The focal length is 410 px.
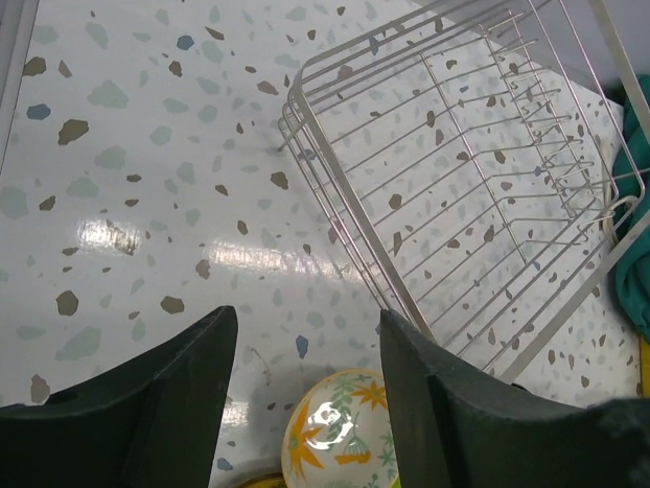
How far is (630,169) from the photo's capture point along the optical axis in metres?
0.59

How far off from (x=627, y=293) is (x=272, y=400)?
1.675 ft

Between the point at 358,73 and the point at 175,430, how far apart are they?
1.373 ft

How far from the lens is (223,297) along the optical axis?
1.177 feet

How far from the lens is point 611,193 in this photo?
60.2 cm

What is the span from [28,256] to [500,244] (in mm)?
482

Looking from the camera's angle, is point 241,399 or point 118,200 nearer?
point 118,200

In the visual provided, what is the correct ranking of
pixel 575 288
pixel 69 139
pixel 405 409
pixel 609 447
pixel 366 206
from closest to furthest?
pixel 609 447, pixel 405 409, pixel 69 139, pixel 366 206, pixel 575 288

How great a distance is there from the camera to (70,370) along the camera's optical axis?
0.31m

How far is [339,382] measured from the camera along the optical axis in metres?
0.37

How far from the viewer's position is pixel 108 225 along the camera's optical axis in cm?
32.5

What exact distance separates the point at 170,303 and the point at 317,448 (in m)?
0.19

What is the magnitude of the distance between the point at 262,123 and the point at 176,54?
0.307 feet

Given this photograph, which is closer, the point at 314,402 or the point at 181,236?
the point at 181,236

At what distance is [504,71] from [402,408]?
54.8 cm

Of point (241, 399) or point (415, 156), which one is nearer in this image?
point (241, 399)

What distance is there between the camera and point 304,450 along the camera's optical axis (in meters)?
0.37

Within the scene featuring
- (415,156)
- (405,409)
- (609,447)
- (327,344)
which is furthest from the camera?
(415,156)

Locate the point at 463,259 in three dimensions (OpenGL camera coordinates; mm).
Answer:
(163, -18, -476)

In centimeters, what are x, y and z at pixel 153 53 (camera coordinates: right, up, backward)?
(-14.7, 16.3, -34.9)

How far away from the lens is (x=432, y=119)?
1.549ft

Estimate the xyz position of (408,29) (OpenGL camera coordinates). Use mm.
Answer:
(96, 247, -467)

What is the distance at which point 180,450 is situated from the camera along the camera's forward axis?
90mm
